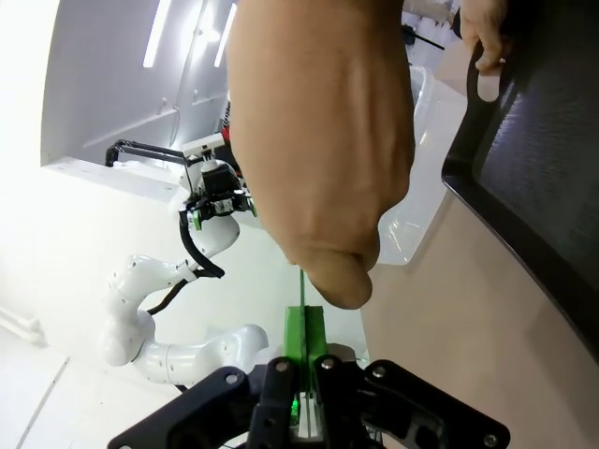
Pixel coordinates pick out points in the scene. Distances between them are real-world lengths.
point (433, 361) to point (539, 198) straight line: 9.6 inches
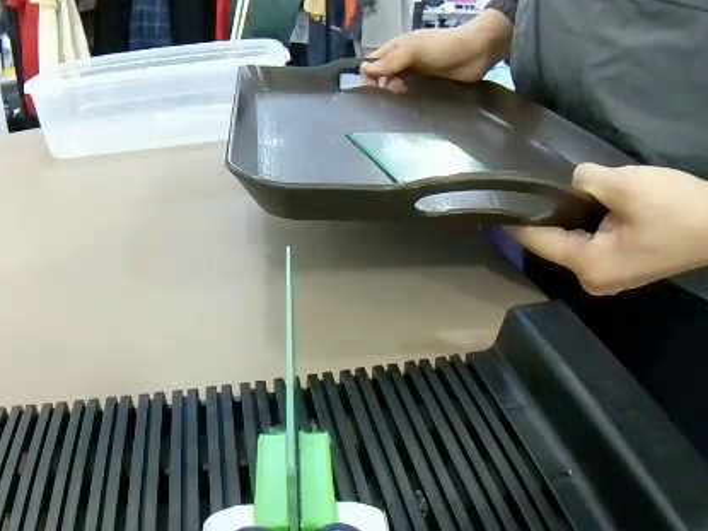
point (208, 371) to point (347, 422) straight line: 3.9 inches
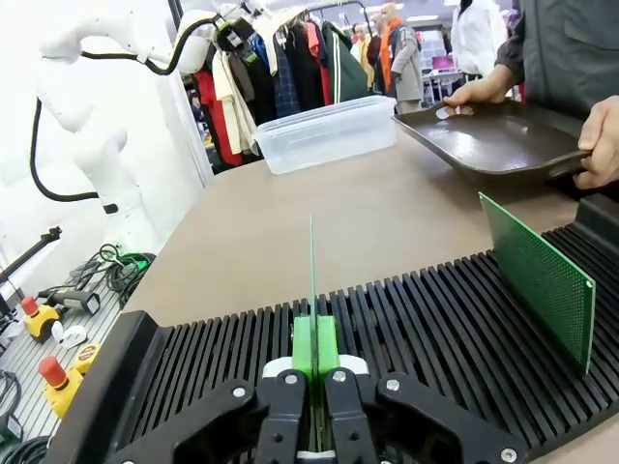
point (398, 381) to the standing board @ (541, 274) straight line: 5.0 inches
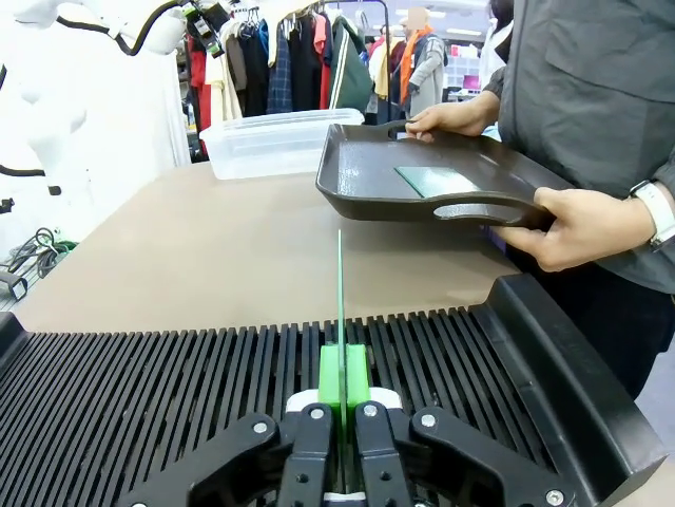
point (430, 133) to the black rack @ (159, 392) straight line: 22.7 inches
